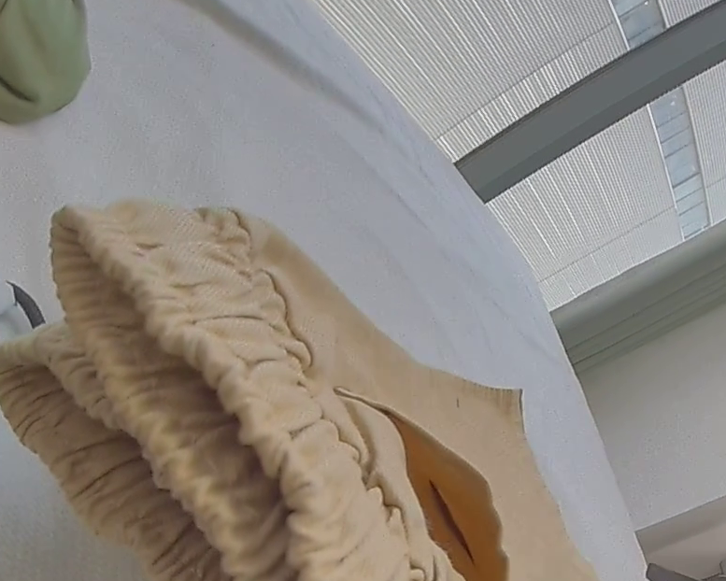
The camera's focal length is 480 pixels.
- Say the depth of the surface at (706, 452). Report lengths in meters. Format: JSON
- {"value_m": 1.62}
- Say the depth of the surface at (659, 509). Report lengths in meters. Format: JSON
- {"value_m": 1.63}
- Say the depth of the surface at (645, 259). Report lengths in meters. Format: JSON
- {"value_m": 1.88}
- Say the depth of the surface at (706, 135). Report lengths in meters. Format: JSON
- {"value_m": 1.50}
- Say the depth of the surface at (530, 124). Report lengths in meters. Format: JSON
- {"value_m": 1.46}
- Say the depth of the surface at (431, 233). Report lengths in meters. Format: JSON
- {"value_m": 0.62}
